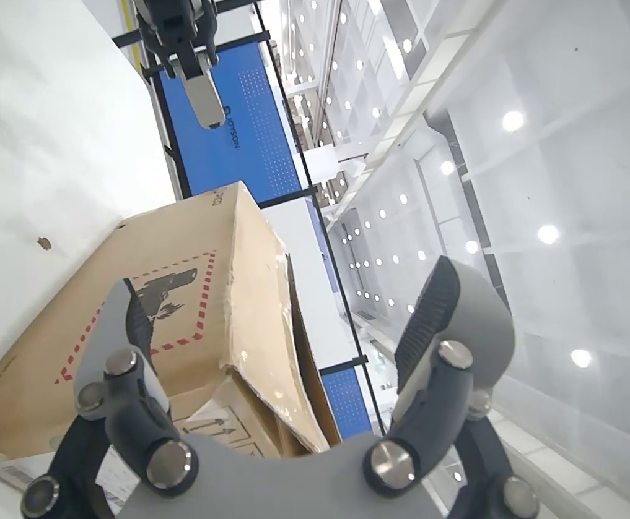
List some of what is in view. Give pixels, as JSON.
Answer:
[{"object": "white ceiling", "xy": [589, 107]}]

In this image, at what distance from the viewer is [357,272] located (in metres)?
7.471

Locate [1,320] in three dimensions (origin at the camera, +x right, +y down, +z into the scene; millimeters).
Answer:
(-216, 44, 184)

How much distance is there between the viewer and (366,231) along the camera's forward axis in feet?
24.386

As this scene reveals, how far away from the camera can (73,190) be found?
0.288 m

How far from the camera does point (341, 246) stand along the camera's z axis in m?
7.413

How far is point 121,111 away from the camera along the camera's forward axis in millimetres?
438

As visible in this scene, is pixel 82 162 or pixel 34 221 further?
pixel 82 162

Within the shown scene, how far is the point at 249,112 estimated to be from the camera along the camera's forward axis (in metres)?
2.537

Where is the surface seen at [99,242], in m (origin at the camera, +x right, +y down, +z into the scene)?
(-0.240, -0.014, 0.311)

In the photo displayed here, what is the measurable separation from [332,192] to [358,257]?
1729 mm

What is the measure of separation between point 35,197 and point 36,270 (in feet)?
0.224

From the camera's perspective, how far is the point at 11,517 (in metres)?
0.157

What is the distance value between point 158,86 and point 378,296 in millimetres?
6414

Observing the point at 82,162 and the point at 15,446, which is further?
the point at 82,162

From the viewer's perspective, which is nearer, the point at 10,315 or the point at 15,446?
the point at 15,446

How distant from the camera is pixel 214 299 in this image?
19.8cm

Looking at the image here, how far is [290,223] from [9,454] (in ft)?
7.957
